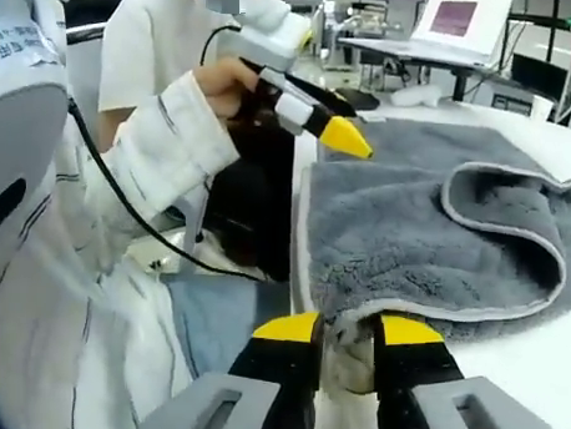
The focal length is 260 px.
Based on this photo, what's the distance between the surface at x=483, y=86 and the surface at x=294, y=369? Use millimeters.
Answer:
2485 millimeters
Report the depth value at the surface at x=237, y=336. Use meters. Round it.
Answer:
0.29 meters
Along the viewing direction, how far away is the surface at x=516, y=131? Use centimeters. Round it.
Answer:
40 centimeters
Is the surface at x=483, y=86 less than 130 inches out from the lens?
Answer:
yep
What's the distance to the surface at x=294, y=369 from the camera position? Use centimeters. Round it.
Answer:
7 centimeters
